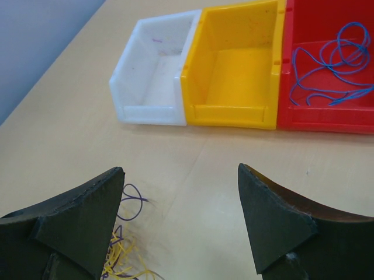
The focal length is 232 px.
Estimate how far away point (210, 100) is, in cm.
36.2
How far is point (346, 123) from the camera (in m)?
0.247
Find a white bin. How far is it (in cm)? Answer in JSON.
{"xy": [153, 76], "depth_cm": 43.1}
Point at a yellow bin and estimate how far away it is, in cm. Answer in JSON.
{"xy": [234, 65], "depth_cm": 38.0}
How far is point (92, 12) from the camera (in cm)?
70.2
